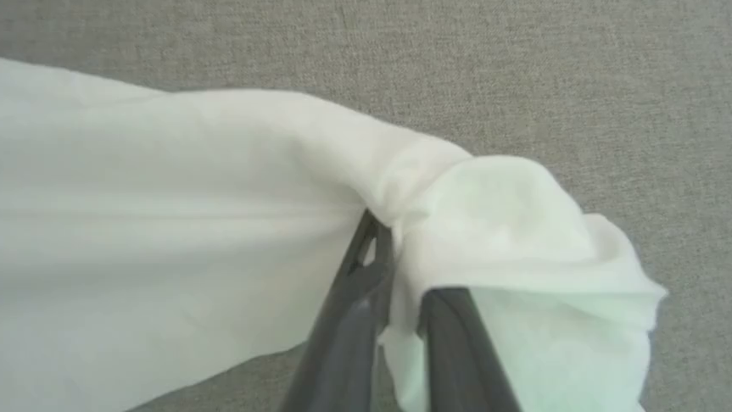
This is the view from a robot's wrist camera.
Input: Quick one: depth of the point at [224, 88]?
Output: 13.1 centimetres
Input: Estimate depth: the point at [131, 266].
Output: 13.2 centimetres
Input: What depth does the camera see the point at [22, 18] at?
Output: 12.6 centimetres
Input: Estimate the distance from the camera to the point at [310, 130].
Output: 12.6 centimetres
